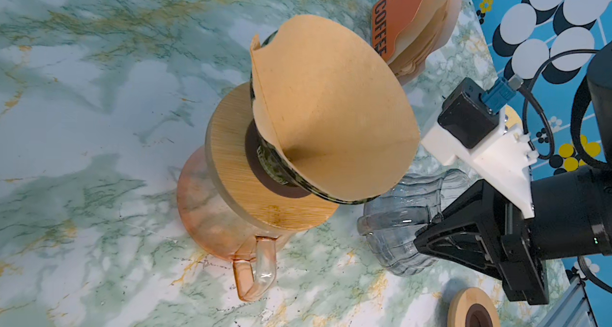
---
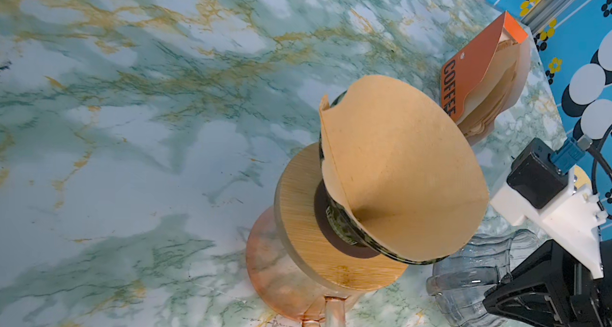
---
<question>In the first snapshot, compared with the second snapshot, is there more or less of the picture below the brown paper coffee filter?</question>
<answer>More.</answer>
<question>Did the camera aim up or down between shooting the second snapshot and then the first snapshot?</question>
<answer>Down.</answer>
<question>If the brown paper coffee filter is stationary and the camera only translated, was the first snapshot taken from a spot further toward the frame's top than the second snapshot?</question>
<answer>No.</answer>
